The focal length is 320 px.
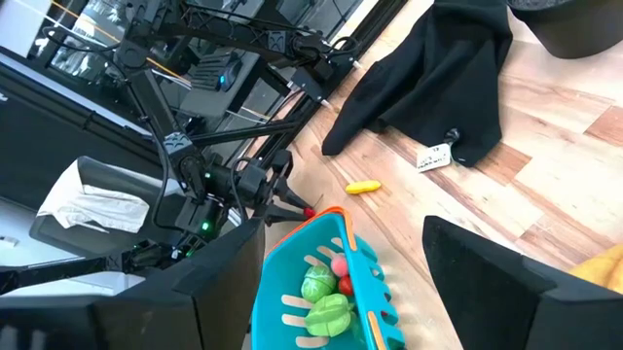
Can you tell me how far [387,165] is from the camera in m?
0.498

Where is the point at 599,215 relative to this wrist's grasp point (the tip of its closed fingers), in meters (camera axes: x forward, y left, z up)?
(0.177, -0.247, -0.018)

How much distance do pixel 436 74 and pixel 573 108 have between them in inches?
6.99

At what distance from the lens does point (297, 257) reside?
1.484 feet

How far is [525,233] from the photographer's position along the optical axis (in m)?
0.320

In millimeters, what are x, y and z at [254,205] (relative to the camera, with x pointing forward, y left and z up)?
(547, 108, -52)

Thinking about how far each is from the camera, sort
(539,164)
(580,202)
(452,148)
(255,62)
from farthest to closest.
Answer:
(255,62) → (452,148) → (539,164) → (580,202)

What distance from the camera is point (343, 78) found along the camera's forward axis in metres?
0.709

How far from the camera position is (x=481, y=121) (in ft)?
1.321

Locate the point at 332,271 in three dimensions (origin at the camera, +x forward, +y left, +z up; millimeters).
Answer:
(448, -22, -136)

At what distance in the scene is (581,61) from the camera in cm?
36.1

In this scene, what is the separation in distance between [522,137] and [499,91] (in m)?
0.084

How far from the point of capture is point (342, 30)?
2.739 feet

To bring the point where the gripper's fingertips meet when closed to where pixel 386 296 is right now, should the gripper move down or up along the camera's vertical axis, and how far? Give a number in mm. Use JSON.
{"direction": "down", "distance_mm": 123}

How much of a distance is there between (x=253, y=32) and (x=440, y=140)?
405mm

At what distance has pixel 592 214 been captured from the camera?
0.950ft

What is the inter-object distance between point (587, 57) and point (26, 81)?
2.729 ft

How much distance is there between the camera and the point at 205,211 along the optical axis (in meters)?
0.562

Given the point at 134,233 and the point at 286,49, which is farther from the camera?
the point at 134,233

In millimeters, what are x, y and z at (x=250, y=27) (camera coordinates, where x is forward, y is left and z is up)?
(598, 127, 282)

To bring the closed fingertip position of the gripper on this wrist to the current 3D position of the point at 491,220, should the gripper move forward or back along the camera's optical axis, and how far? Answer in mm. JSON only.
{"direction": "forward", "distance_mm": 241}

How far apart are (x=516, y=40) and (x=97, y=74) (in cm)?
423.8

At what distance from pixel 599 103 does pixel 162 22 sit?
59.1 centimetres

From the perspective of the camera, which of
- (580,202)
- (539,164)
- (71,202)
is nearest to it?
(580,202)

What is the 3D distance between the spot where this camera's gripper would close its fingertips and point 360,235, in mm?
372

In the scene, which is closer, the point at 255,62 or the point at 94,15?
the point at 255,62

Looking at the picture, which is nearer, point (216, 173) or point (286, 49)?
point (216, 173)
